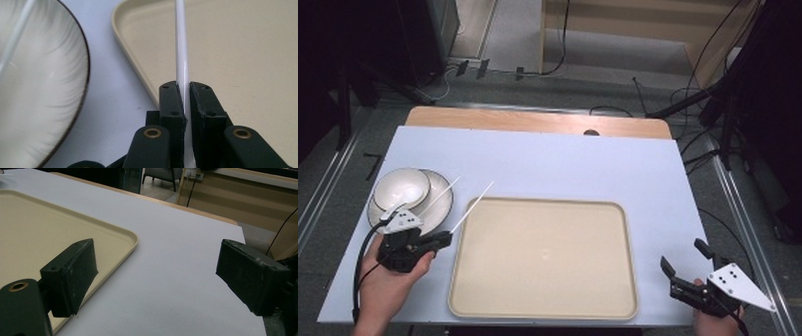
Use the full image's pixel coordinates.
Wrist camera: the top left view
Q1. What depth would a depth sensor at the camera report for the beige tray seen at [273, 53]?
A1. 21.8 centimeters

Q2. How far is the brown-rimmed white plate seen at [46, 92] from me, looking through this camera?
A2. 15.5 centimeters

Q3. Given 10 centimeters, is point [174, 121] nearer the camera than that? Write 1 for yes and 0 for no.
A3. 1

Q4. How far is point [98, 87] to the brown-rimmed white plate seen at [46, 92]?
A4. 3.7 centimeters

